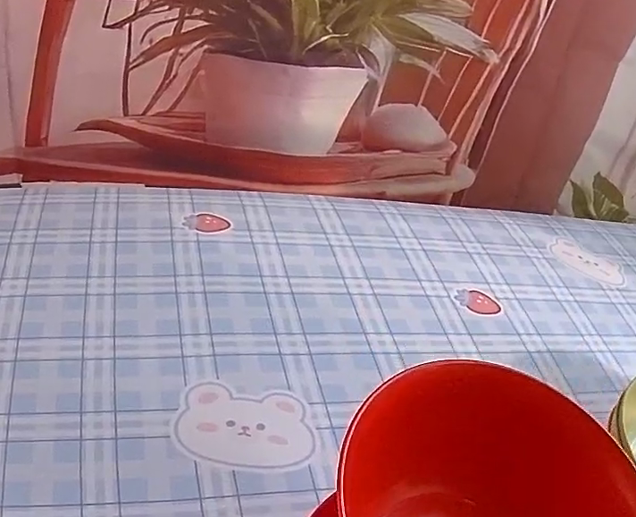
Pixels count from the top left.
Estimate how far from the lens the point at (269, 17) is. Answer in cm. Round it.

53 centimeters

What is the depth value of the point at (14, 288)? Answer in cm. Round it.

36 centimeters

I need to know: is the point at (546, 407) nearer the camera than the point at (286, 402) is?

Yes

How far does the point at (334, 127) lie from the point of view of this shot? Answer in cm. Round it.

60 centimeters

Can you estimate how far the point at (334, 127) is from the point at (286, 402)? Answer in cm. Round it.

33 centimeters

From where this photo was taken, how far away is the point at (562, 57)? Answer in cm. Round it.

62 centimeters

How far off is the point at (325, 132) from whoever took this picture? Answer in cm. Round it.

60 centimeters

